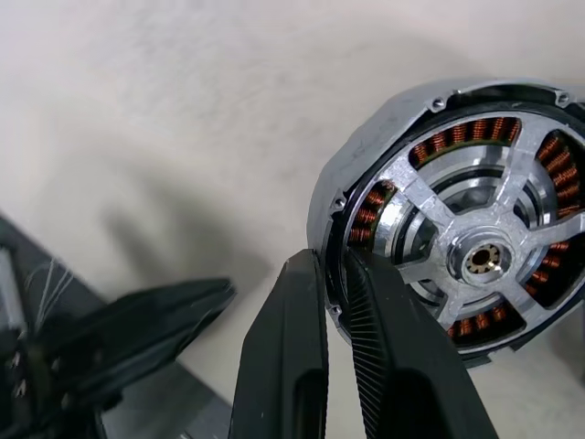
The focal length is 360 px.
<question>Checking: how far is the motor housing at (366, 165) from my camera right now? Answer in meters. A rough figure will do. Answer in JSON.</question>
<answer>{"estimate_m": 0.09}</answer>
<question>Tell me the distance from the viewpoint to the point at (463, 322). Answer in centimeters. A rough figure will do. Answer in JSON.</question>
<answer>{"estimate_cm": 10}</answer>
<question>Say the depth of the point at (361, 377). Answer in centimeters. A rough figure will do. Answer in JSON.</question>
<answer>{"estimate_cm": 7}</answer>
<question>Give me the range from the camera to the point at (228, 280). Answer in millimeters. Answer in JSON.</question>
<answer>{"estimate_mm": 155}</answer>
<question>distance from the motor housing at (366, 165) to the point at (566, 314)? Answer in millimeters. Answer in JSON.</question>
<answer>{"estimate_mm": 71}</answer>
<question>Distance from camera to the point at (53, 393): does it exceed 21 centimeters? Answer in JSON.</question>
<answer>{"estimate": false}</answer>
